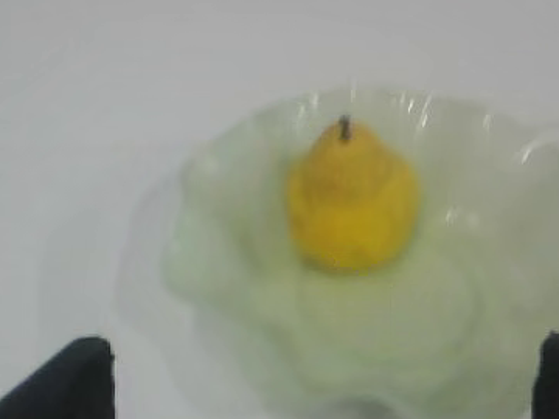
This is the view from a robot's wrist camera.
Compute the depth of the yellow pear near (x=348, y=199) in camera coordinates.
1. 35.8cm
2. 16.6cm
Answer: 1
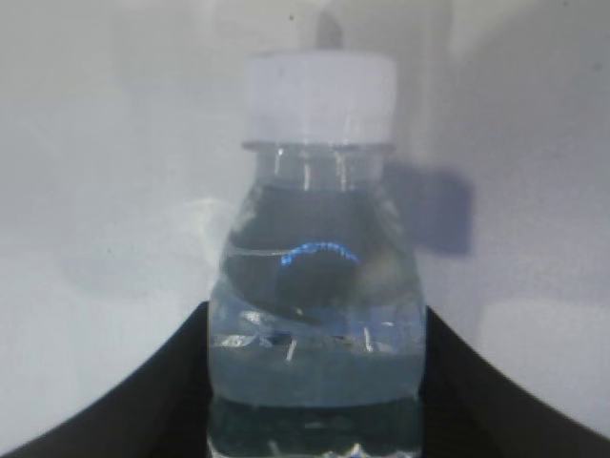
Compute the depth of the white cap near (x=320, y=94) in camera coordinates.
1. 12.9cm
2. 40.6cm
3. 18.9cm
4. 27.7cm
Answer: 1
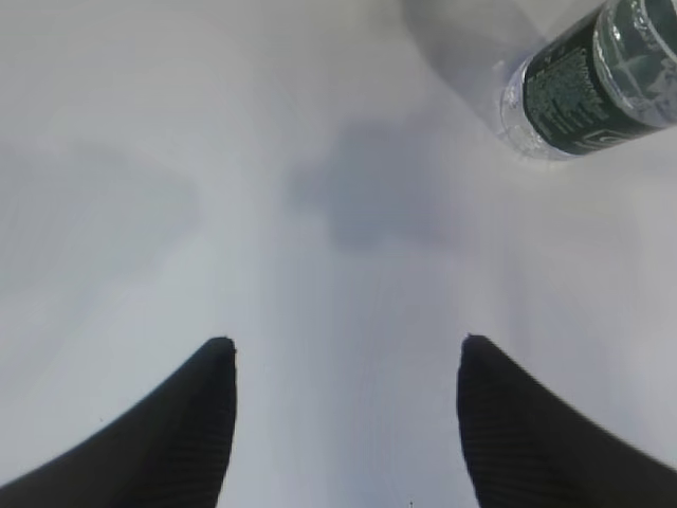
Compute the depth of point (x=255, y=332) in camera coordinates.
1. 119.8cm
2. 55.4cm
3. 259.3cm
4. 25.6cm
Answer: 4
